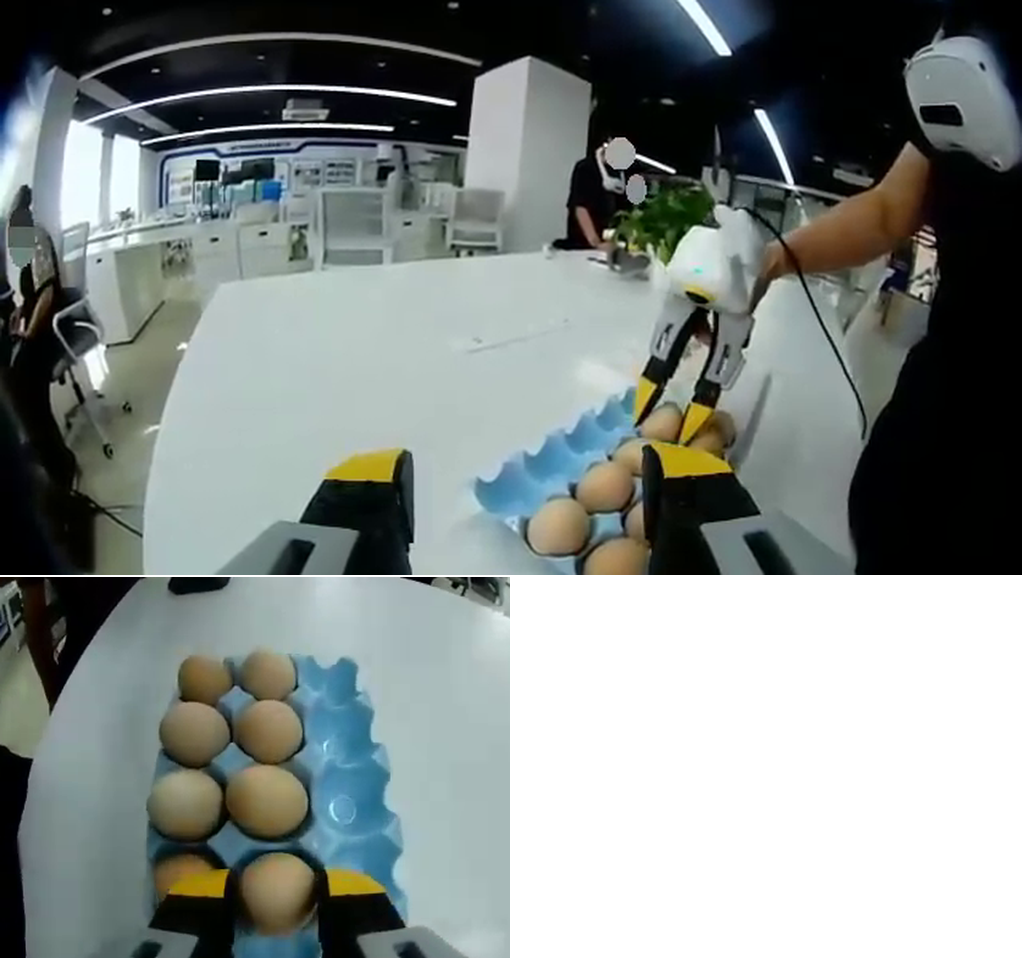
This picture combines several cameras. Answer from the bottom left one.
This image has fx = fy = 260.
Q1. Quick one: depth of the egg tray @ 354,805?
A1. 14.8cm

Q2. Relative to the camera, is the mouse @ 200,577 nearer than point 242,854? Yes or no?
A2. no

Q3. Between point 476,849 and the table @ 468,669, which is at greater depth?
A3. the table @ 468,669

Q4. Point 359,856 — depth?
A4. 13.6cm

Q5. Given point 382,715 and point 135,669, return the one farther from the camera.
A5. point 135,669

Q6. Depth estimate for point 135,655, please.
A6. 25.7cm

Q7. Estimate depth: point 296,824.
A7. 13.0cm

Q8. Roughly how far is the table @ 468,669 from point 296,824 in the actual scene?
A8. 30.1cm

